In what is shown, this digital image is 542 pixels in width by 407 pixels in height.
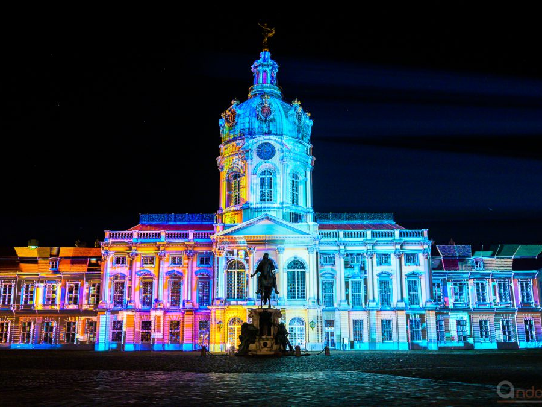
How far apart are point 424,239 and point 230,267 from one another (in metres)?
20.3

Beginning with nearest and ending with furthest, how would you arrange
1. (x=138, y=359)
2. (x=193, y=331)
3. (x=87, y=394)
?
(x=87, y=394), (x=138, y=359), (x=193, y=331)

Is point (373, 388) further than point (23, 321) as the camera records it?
No

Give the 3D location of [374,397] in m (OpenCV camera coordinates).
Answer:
(2.32, 4.33, 12.80)

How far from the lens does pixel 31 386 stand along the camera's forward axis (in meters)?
16.2

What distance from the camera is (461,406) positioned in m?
11.1

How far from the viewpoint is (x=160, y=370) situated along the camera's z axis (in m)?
22.9

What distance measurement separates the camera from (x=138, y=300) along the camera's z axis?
190 feet

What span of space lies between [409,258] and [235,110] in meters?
24.6

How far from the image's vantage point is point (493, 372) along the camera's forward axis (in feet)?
68.3

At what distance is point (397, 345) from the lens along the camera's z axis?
187ft

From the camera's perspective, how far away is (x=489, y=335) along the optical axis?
6121cm

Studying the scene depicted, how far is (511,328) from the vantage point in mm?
61662

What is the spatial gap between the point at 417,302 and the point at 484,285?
934 centimetres

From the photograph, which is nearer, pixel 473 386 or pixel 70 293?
pixel 473 386

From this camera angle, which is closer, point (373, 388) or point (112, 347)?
point (373, 388)

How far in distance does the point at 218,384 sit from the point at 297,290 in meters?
39.1

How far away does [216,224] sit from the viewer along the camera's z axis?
2271 inches

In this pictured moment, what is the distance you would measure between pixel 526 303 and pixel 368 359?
38.3 metres

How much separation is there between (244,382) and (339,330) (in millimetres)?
42633

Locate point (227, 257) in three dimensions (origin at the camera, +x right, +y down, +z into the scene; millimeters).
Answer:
(-4218, 5234, 55220)

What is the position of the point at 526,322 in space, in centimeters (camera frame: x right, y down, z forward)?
(2745, 1284, 6180)

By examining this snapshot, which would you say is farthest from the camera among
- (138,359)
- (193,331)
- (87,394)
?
(193,331)
